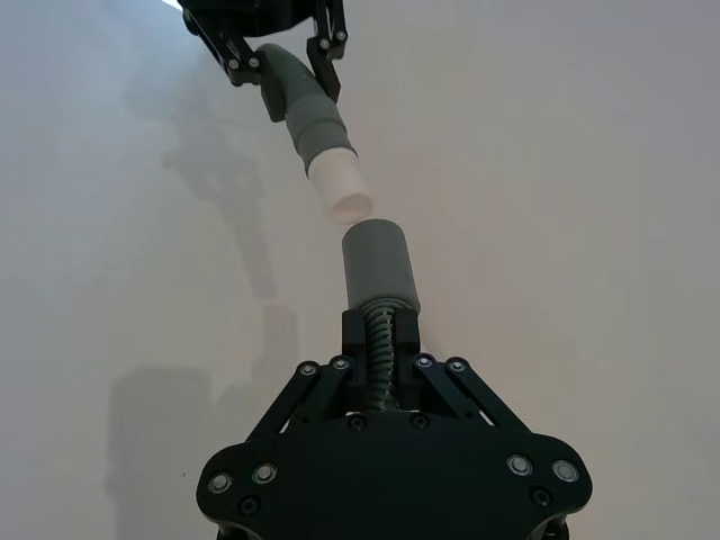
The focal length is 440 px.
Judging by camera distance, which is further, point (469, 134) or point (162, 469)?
point (469, 134)

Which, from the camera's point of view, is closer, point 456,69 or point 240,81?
point 240,81

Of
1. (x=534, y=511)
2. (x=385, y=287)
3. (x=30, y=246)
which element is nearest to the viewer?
(x=534, y=511)

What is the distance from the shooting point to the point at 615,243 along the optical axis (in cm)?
38.3

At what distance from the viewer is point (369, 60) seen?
45.6cm

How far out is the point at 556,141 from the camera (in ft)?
1.386

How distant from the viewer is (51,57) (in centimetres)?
35.2

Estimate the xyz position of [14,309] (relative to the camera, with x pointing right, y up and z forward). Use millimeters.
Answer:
(-191, -22, 239)

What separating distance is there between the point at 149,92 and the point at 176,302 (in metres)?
0.201

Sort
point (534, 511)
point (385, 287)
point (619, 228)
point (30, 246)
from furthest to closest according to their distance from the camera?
point (619, 228) → point (30, 246) → point (385, 287) → point (534, 511)

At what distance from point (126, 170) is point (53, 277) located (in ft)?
0.341

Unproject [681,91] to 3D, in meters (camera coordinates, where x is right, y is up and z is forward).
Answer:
(0.335, 0.187, 0.460)

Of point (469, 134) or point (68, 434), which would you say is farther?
point (469, 134)

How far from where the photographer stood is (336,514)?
0.090 m

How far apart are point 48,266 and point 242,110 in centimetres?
21.3

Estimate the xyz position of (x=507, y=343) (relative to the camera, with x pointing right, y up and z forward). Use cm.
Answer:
(11.4, -5.8, 34.4)

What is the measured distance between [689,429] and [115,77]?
1.769 feet

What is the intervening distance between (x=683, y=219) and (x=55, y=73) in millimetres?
544

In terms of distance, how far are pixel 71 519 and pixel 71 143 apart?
251 millimetres

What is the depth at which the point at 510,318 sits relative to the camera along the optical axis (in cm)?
35.3

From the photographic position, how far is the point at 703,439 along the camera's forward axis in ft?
1.080

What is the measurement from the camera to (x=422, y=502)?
0.303ft

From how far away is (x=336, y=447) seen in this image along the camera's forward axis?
0.344ft
